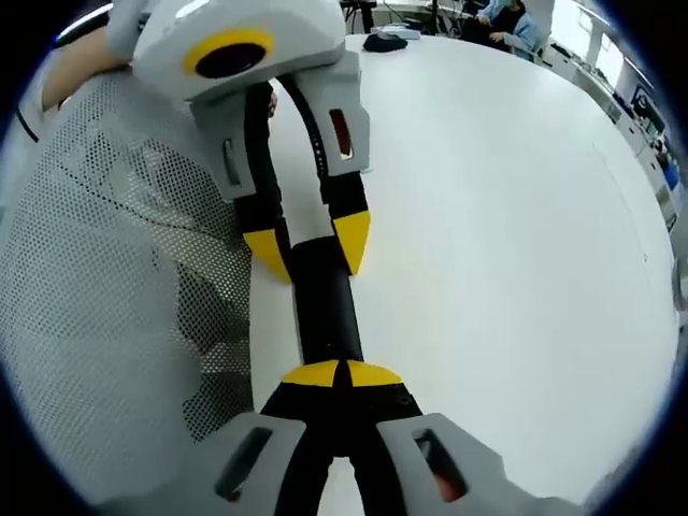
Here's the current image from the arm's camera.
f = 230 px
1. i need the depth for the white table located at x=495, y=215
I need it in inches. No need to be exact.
I'd estimate 6 in.
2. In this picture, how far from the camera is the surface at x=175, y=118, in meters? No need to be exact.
Somewhere near 0.13 m.
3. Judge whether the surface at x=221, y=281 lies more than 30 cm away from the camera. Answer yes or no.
No
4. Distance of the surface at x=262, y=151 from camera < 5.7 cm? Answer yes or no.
No
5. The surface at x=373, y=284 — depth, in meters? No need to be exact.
Approximately 0.16 m.
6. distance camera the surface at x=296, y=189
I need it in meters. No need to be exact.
0.19 m from the camera.
